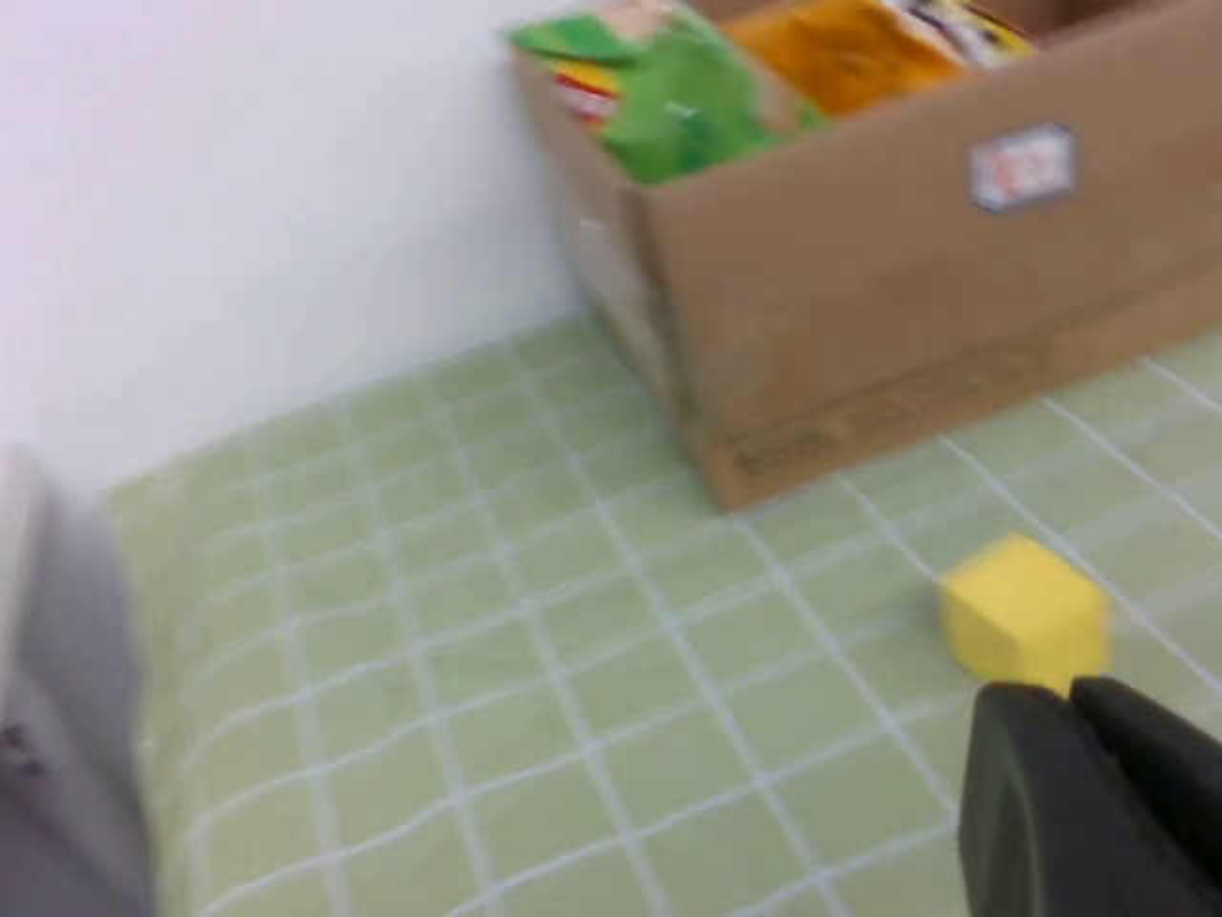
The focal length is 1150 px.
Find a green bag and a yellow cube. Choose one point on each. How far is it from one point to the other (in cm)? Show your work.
Green bag: at (669, 86), depth ≈ 45.2 cm
Yellow cube: at (1026, 608), depth ≈ 37.3 cm
Offset across the image ≈ 22.4 cm
Depth offset = 45.2 − 37.3 = 7.9 cm
Distance = √(offset across the image² + depth offset²) = √(22.4² + 7.9²) = 23.8 cm
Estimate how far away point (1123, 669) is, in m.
0.391
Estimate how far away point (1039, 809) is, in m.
0.086
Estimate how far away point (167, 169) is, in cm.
55.6
